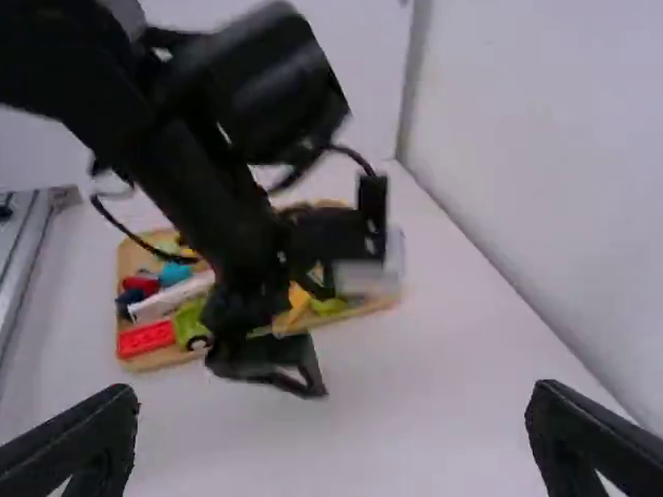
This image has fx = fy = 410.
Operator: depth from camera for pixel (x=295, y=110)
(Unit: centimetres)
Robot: around 21.2 cm
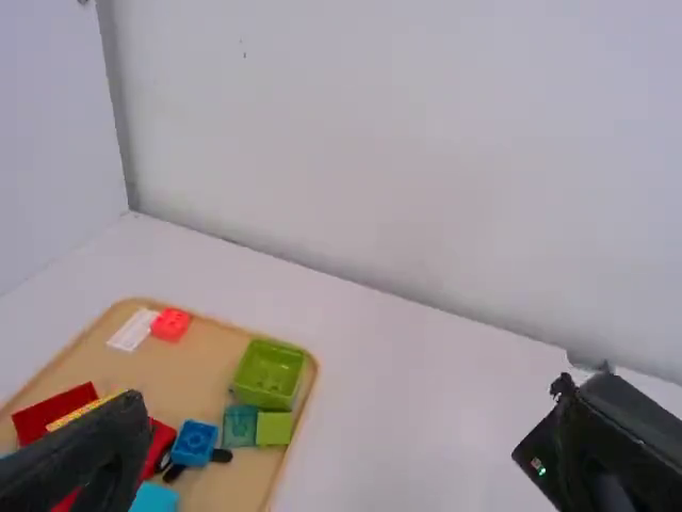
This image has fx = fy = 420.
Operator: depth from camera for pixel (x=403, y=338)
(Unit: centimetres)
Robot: around 56.5 cm
